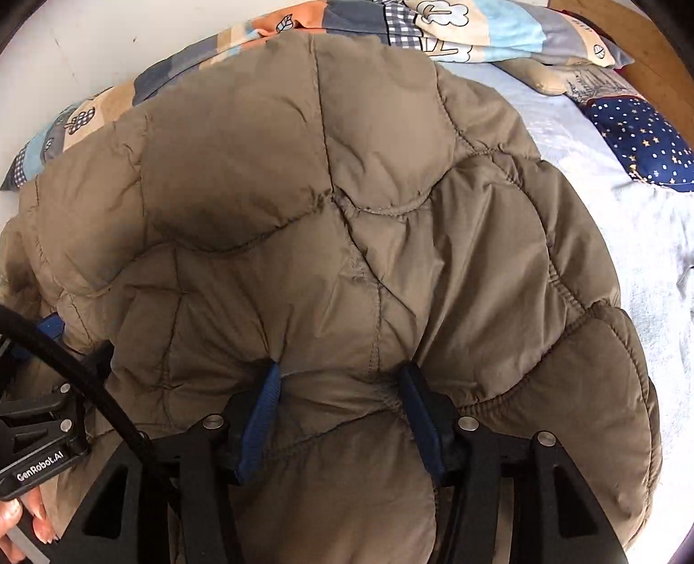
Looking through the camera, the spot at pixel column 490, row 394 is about 10.1 cm away.
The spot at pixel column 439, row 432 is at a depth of 6.6 cm.
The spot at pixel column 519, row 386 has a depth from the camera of 10.2 cm.
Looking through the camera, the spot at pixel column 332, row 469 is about 9.0 cm away.
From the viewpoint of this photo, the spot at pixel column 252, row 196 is 10.4 cm away.
